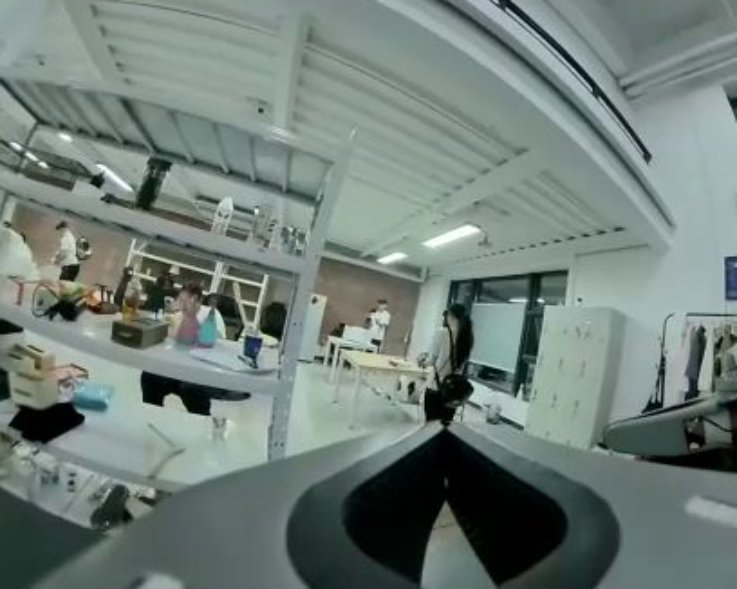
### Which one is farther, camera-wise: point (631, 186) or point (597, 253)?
Point (597, 253).

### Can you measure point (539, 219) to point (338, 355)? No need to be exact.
3.9 m.

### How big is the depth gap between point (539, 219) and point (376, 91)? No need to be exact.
1.1 m.

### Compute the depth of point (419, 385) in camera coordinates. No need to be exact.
4.5 m.

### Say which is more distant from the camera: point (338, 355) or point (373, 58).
Point (338, 355).

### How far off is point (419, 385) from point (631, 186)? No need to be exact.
4.1 m.

